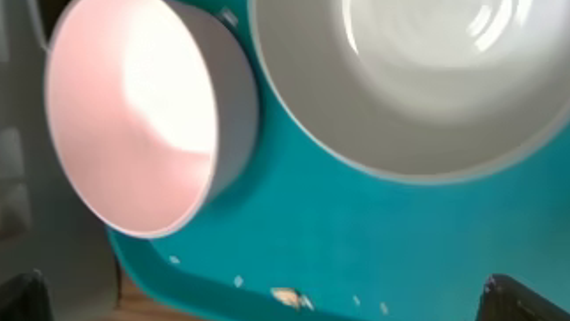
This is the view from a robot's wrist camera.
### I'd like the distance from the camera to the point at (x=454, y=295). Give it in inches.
9.7 in

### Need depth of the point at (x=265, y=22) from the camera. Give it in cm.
21.2 cm

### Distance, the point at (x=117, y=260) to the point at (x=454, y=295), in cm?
21.9 cm

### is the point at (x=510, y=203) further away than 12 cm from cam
Yes

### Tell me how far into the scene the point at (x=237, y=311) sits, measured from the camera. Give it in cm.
30.3 cm

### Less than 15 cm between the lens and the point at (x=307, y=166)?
No

